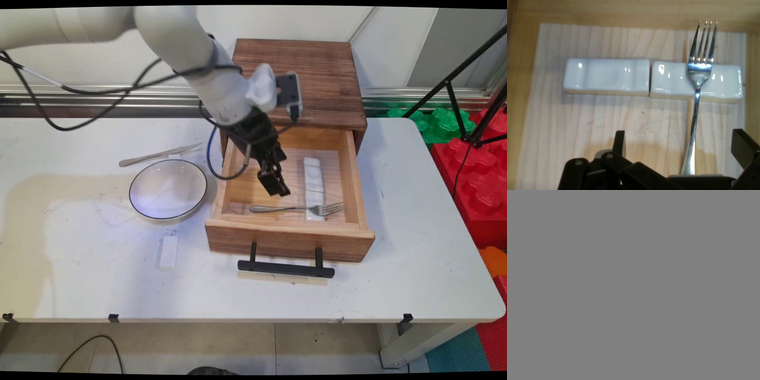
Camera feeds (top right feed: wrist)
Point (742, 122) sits 28.9 cm from the camera.
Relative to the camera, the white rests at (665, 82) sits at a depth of 28.6 cm.
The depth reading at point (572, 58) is 30.3 cm.
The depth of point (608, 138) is 29.8 cm.
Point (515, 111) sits 31.2 cm from the camera.
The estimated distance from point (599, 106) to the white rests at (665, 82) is 8.9 cm.
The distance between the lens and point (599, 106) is 30.6 cm.
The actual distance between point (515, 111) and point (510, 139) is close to 3.6 cm.
